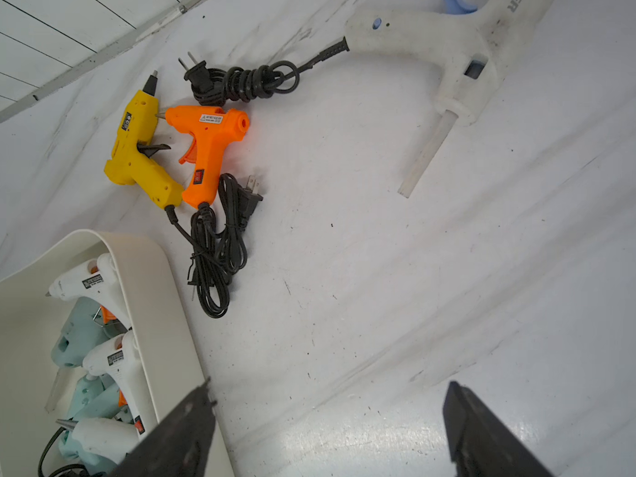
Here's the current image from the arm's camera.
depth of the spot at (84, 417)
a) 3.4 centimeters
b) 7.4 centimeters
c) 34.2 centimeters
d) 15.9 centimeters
c
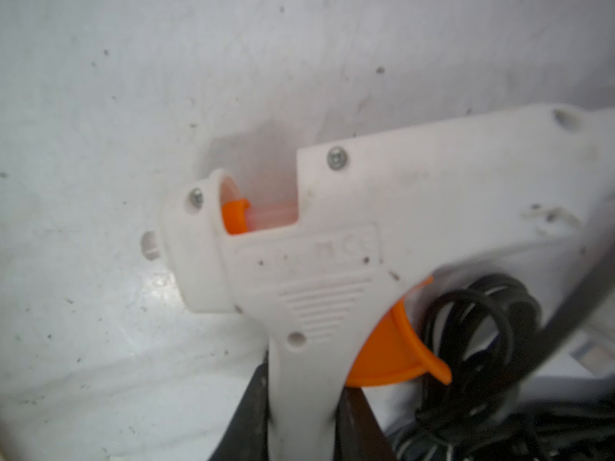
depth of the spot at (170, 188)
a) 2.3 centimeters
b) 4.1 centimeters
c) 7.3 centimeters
c
